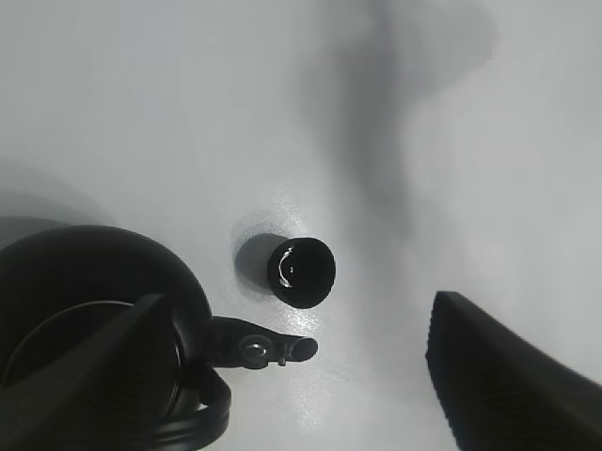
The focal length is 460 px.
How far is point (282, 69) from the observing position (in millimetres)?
358

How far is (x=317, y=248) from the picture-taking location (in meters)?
0.345

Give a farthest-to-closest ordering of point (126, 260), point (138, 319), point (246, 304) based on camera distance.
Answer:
point (246, 304) > point (126, 260) > point (138, 319)

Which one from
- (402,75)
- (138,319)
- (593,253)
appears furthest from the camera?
(593,253)

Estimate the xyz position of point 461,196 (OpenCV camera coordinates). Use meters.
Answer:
(0.148, -0.008, 0.426)

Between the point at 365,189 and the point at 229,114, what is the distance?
0.424ft

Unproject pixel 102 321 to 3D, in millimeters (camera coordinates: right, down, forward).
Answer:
(-90, 54, 214)

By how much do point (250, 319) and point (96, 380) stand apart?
263 mm

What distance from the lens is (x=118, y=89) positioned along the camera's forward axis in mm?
298

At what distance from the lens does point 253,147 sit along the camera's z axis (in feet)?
1.126

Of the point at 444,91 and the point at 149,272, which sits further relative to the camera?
the point at 444,91

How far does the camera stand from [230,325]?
0.267 metres

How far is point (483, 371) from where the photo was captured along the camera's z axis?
0.091 meters

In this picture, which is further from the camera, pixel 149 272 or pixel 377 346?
pixel 377 346

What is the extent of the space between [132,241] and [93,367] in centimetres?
17.1

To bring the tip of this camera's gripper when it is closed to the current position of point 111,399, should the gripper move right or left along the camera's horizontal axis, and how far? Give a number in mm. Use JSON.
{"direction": "left", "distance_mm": 33}

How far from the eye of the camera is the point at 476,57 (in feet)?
1.440

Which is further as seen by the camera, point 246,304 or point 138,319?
point 246,304

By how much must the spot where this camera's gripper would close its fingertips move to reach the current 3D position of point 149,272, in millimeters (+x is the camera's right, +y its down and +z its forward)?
(-77, 3, 118)

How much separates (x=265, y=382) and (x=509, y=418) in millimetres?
281

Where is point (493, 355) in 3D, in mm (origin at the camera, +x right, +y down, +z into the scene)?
(36, 28, 88)

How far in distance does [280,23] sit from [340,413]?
308 millimetres

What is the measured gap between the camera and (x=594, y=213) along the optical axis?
19.81 inches

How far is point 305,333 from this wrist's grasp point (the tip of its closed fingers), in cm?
24.5

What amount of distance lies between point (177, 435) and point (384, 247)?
0.262 meters

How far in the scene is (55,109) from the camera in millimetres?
280

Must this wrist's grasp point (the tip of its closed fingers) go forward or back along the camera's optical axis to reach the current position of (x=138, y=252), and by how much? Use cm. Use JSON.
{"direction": "forward", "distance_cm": 12.0}
